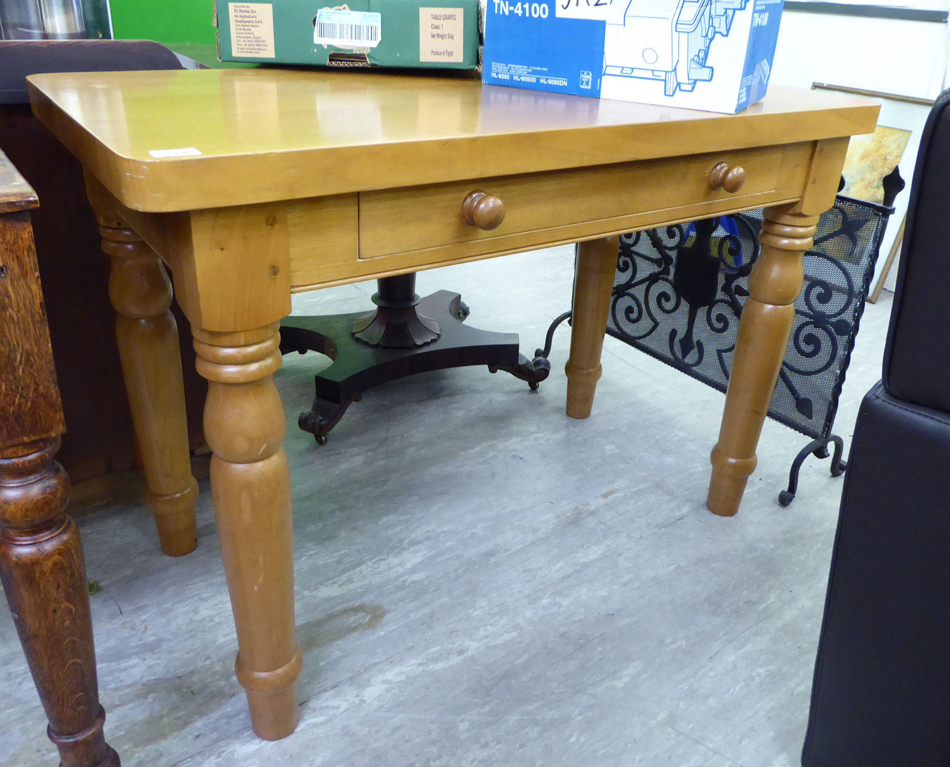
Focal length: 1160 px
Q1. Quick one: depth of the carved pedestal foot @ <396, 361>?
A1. about 272.9 centimetres

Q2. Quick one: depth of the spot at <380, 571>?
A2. about 216.2 centimetres

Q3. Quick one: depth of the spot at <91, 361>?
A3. about 214.5 centimetres

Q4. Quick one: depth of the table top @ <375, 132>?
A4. about 150.3 centimetres

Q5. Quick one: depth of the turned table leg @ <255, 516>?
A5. about 158.8 centimetres

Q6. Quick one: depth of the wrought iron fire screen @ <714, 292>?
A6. about 269.1 centimetres

